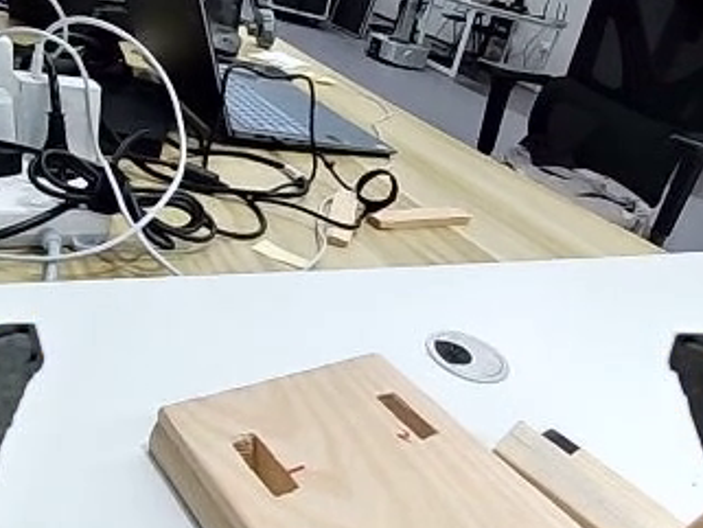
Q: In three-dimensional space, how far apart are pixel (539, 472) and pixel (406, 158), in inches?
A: 25.0 in
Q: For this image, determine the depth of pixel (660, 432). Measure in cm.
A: 44.0 cm
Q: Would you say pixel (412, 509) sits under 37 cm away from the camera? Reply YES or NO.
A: YES
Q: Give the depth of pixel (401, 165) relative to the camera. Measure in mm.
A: 886 mm
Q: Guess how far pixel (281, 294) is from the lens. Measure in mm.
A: 479 mm
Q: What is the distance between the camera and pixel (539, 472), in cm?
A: 33.2 cm
